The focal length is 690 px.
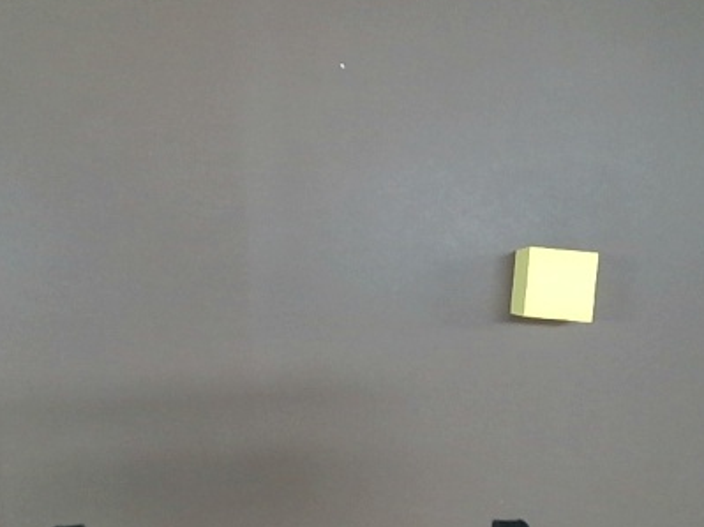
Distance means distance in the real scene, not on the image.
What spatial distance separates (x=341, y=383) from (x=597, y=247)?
280mm

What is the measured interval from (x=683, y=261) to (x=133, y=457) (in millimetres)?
571

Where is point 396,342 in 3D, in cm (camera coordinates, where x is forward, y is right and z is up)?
(66.6, 4.3, -7.8)

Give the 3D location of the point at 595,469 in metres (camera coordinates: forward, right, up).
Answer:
(0.656, 0.235, -0.200)

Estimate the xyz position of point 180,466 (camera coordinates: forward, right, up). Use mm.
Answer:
(669, -171, -202)

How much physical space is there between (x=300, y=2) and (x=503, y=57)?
8.08 inches

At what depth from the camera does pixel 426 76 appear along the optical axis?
0.671 meters

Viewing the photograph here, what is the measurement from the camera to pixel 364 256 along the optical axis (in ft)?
2.194

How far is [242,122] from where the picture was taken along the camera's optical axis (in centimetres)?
67.5

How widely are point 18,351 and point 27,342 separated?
1.3 centimetres

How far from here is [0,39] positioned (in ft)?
2.252

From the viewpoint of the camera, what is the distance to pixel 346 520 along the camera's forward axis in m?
0.662

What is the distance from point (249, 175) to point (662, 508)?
1.688 feet

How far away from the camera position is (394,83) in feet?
2.205

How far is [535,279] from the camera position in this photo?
60.6 centimetres

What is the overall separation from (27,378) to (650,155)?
2.138 feet

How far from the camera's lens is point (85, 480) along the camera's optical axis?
0.671m

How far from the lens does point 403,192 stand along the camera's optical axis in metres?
0.669
